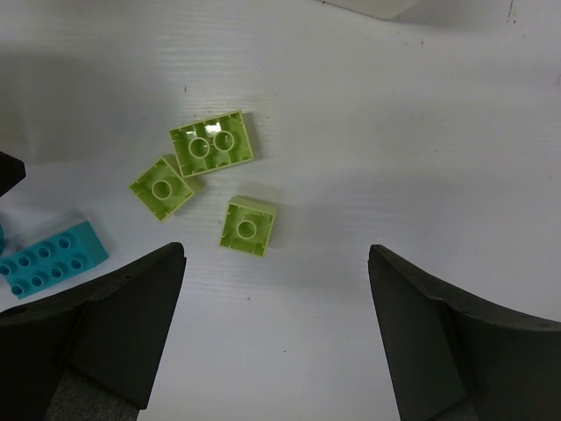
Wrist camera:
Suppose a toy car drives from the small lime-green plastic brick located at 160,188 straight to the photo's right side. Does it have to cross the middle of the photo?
Yes

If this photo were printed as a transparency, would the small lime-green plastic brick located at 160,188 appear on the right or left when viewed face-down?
Right

